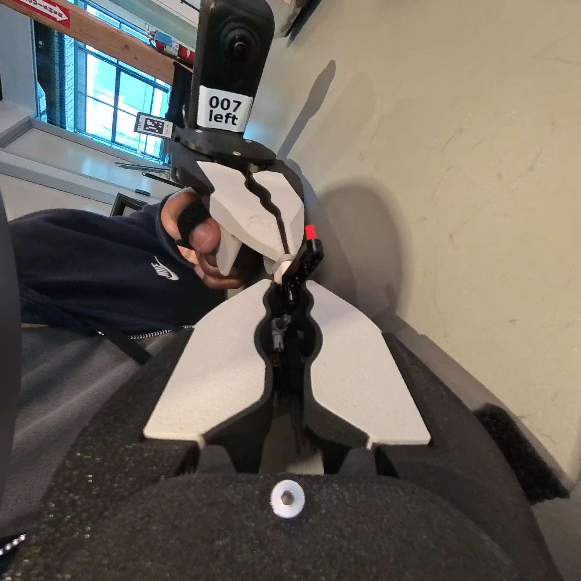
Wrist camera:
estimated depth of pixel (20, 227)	27.5 centimeters
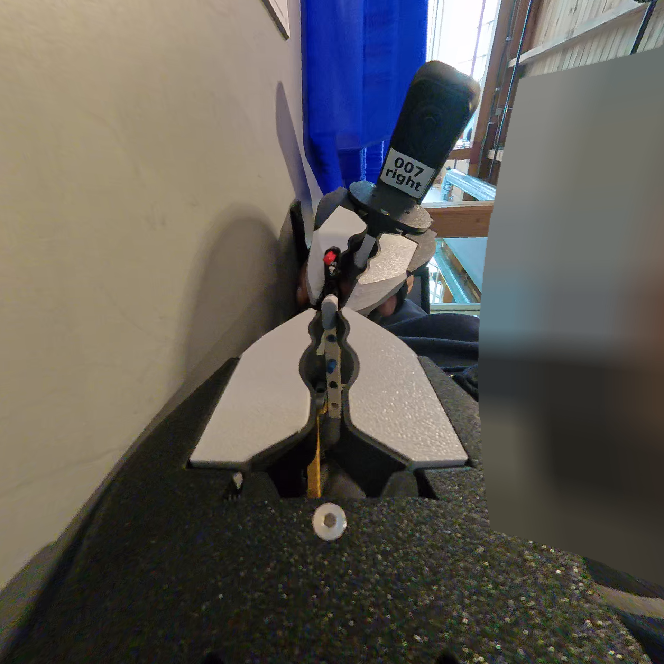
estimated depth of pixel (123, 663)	3.6 centimeters
